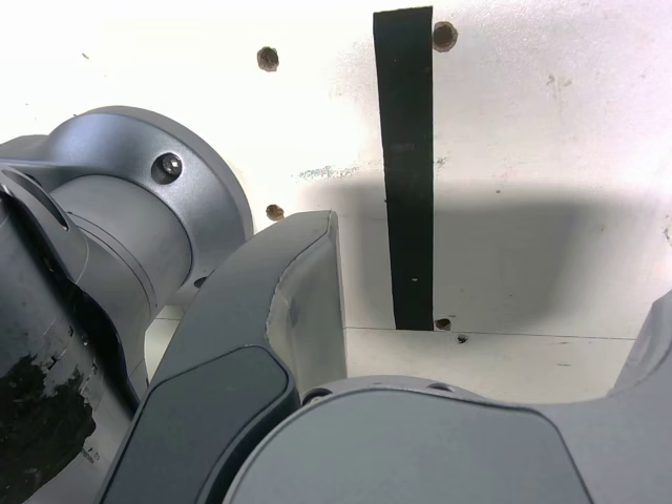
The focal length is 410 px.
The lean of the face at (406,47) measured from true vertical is 90 deg.
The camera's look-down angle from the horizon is 54 deg.
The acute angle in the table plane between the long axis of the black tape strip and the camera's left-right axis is 82 deg.
